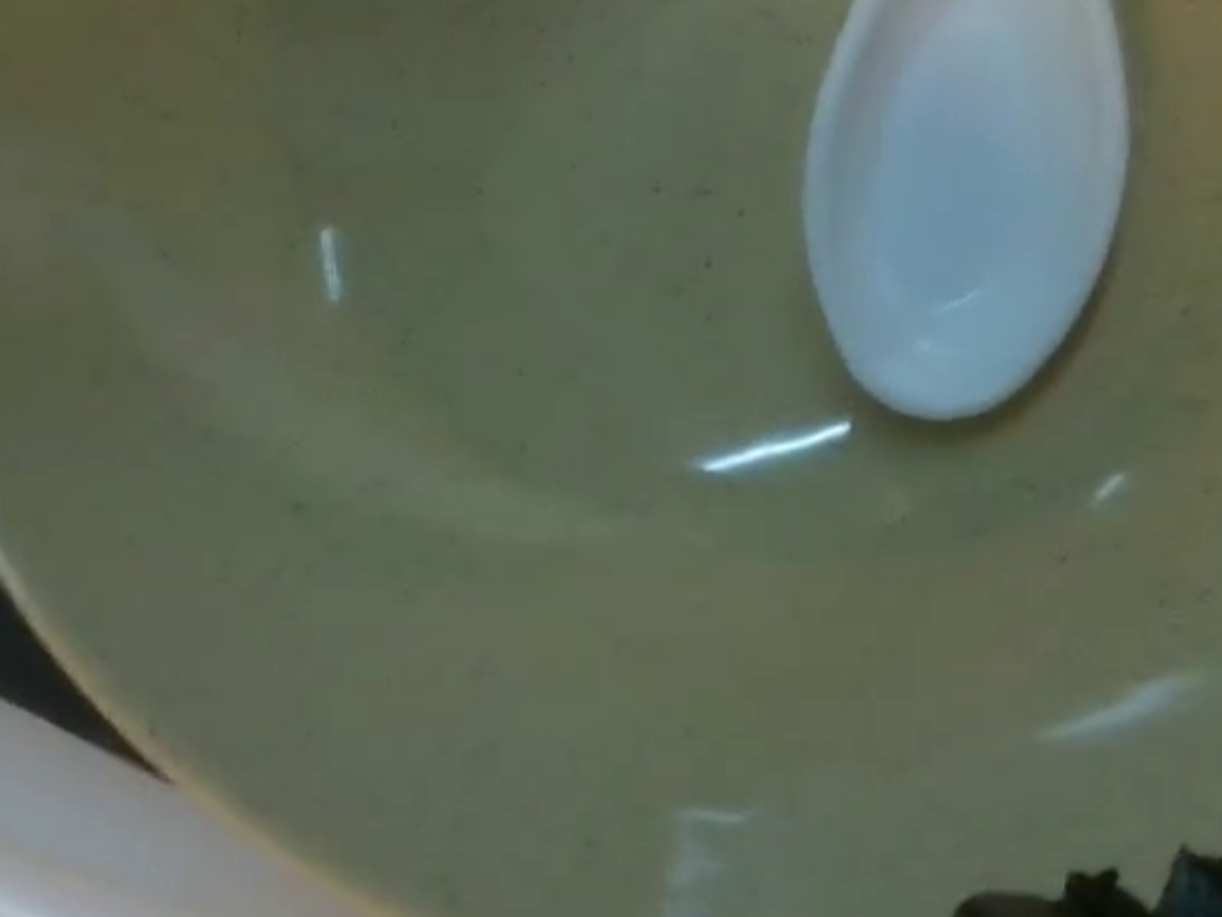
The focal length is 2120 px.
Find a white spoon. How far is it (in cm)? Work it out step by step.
Pixel: (964, 161)
Endpoints: (840, 32), (1115, 32)
Span in the image = 1115 − 840 = 275 px
True span ≈ 3.6 cm
Distance = focal length × true span ÷ span in the image = 2120 × 3.6 ÷ 275 = 27.8 cm
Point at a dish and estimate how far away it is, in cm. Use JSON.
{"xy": [682, 661], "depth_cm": 28.7}
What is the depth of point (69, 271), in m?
0.271
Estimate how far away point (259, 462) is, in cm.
28.0
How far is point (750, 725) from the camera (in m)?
0.278
